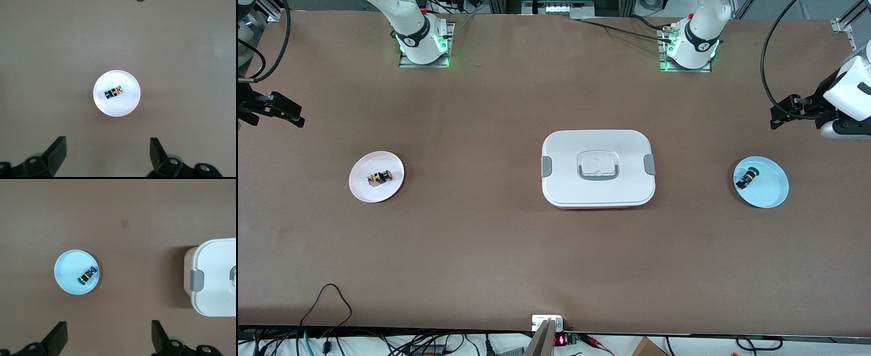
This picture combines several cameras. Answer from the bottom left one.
Operator: Edge to edge, how wide is the plate seen at (68, 276), in inches?
Robot: 7.2 inches
Operator: Please report the distance between the lens and the plate seen at (68, 276). Use inches.
Robot: 23.4 inches
